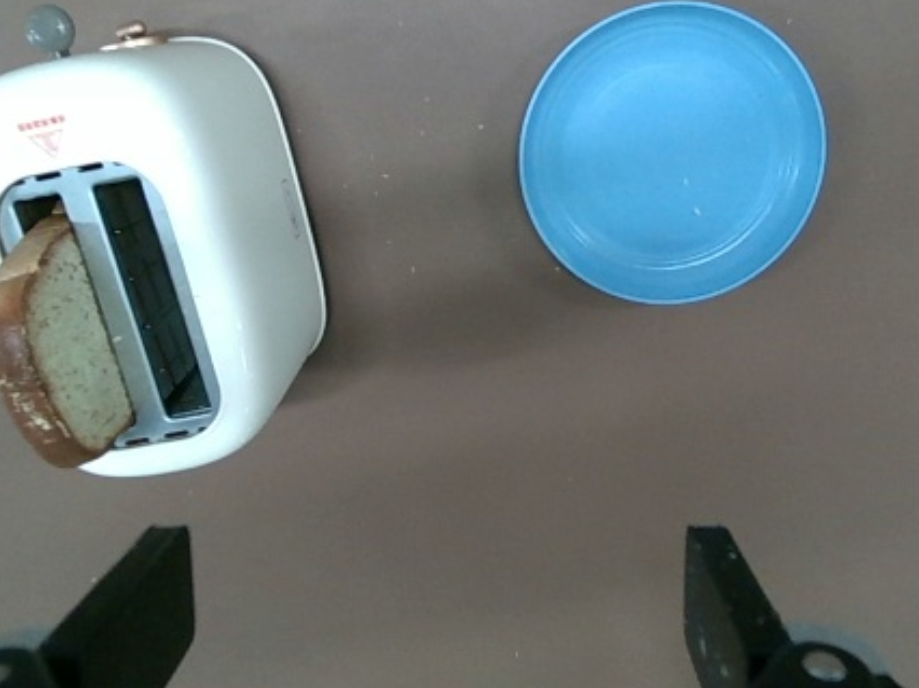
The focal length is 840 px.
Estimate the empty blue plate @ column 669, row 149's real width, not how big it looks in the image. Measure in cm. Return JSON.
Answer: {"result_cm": 20}
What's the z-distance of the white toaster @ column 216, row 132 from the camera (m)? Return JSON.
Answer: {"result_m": 0.43}
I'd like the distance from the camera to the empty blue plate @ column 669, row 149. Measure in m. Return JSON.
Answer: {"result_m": 0.55}
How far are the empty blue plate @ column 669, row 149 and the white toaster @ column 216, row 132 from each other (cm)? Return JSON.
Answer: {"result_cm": 29}
